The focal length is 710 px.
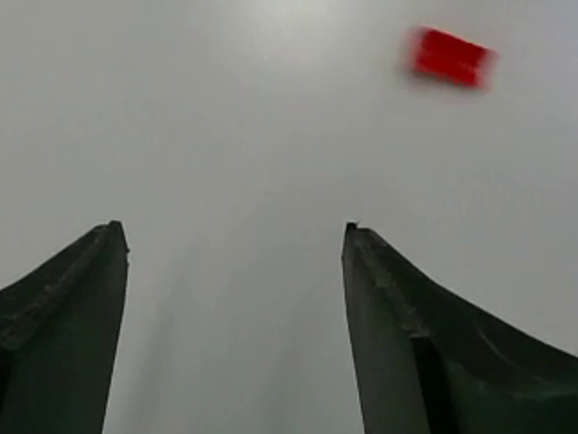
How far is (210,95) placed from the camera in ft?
0.937

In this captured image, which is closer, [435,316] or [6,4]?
[435,316]

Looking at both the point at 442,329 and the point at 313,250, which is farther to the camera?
the point at 313,250

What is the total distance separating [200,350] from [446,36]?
16.4 cm

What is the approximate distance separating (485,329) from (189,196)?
0.211 meters

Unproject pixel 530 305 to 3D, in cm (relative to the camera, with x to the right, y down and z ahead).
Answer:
(9.9, 3.6, 29.7)

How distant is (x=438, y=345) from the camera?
8.6cm

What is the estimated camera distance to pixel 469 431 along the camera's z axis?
0.068 metres

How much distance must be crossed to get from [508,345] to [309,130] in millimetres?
208

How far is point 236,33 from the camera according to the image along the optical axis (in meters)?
0.282

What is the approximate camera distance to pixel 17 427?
8.9 centimetres

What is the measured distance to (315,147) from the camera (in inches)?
11.35

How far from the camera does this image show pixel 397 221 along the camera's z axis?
29.2 cm

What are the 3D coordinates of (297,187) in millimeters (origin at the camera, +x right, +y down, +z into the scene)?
(3, -13, 291)

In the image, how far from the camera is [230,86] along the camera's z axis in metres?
0.285

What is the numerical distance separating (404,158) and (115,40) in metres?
0.128

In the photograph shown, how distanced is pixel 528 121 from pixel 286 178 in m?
0.101

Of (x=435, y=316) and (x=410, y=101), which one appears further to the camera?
(x=410, y=101)

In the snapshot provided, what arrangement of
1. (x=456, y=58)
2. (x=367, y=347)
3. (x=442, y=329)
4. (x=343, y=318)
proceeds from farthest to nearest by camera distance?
(x=343, y=318) → (x=456, y=58) → (x=367, y=347) → (x=442, y=329)

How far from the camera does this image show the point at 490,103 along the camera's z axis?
28.5 centimetres

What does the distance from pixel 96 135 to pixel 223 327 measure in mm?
96

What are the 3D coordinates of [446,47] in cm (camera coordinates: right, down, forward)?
(6.2, -6.8, 27.7)

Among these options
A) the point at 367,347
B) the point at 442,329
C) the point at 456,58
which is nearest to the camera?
the point at 442,329
